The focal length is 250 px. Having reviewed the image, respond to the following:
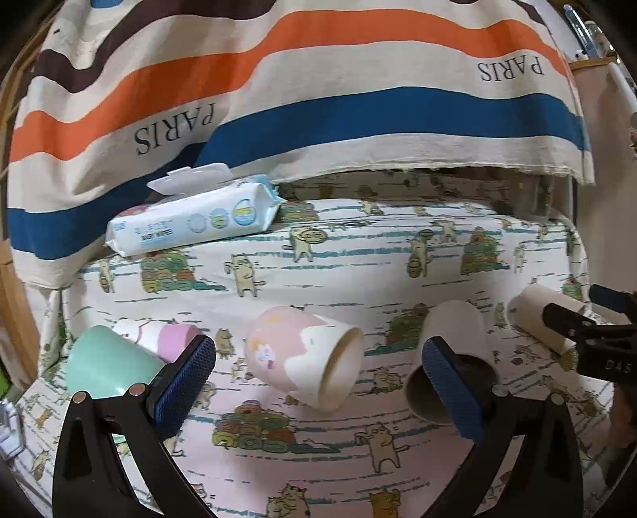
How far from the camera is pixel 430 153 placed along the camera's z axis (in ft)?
0.861

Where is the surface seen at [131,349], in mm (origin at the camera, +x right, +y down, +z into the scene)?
(-166, 74, 163)

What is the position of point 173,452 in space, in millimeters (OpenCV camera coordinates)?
(-124, 162, 138)

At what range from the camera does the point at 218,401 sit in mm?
210

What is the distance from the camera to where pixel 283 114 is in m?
0.262

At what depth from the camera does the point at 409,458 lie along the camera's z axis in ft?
0.447

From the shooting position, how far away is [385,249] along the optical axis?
0.258 metres

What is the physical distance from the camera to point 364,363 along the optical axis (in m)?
0.263

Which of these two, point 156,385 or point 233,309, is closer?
point 156,385

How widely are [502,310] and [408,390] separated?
0.247 metres

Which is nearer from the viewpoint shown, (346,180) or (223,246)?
(223,246)

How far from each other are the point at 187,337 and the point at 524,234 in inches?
18.65

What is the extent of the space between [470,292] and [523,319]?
0.104m

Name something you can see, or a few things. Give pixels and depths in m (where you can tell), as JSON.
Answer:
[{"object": "mint cup", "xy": [104, 366]}, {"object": "beige cup", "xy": [537, 314]}, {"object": "cat-print cloth", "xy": [318, 259], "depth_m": 0.255}, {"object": "pink-and-white cup", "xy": [159, 334], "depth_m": 0.220}, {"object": "beige mug", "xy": [459, 326], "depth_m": 0.187}]

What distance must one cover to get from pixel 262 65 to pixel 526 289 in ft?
1.531

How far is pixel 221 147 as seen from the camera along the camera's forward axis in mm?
277

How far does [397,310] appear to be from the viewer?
285mm
